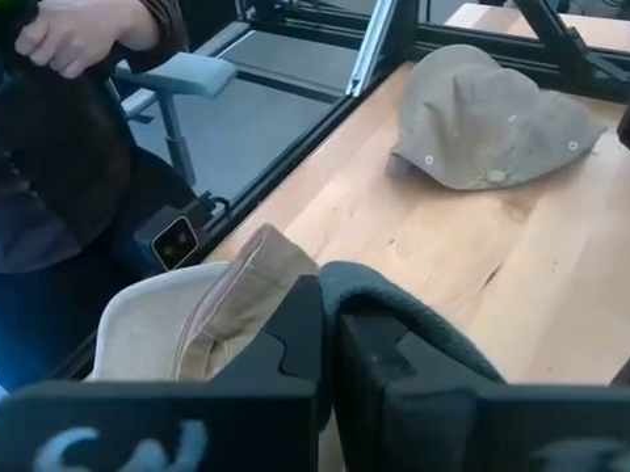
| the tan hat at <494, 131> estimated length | 18.5cm |
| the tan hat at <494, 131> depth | 43.2cm |
